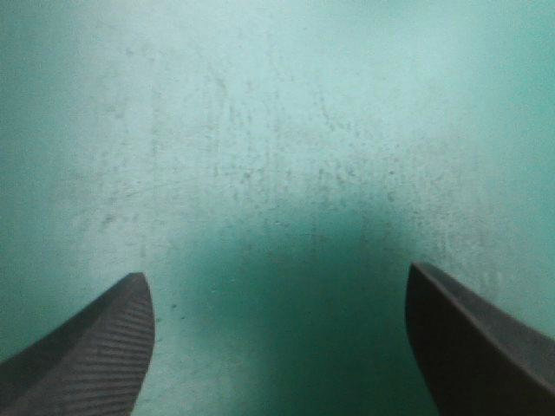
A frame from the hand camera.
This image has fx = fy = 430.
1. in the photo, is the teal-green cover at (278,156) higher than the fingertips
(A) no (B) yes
B
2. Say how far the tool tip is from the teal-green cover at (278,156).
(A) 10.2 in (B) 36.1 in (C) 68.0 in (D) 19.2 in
A
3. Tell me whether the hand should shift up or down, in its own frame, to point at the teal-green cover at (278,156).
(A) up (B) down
B
